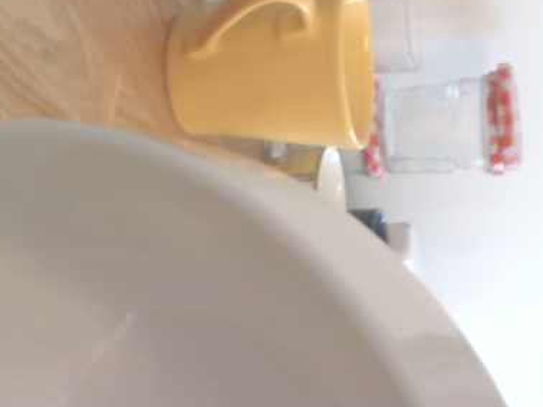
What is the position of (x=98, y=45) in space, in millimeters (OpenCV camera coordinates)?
(-88, -81, 439)

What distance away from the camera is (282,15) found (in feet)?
1.574

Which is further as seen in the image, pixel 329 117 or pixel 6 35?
pixel 329 117

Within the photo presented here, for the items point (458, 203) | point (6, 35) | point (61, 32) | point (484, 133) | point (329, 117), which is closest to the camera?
point (6, 35)

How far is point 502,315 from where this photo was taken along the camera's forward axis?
988 mm

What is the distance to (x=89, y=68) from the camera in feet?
1.411

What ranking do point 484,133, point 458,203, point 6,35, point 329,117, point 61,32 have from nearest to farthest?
1. point 6,35
2. point 61,32
3. point 329,117
4. point 484,133
5. point 458,203

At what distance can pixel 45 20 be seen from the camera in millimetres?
391

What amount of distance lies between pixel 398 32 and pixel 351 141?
0.125 metres

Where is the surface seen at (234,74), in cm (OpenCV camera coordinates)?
(-2.1, -7.5, 50.0)

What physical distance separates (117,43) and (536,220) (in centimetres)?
53.0

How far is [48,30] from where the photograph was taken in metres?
0.394

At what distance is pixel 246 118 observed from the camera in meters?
0.515

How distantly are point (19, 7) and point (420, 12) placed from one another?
375 mm

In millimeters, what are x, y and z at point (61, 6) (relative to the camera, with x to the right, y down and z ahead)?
(-99, -93, 405)

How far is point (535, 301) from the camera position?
0.955 metres

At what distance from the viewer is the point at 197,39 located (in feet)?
1.649

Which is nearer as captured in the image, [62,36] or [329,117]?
[62,36]

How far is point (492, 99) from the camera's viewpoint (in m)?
0.657

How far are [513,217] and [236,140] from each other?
0.348m

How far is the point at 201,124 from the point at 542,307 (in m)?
0.568

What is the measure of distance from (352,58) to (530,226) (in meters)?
0.379
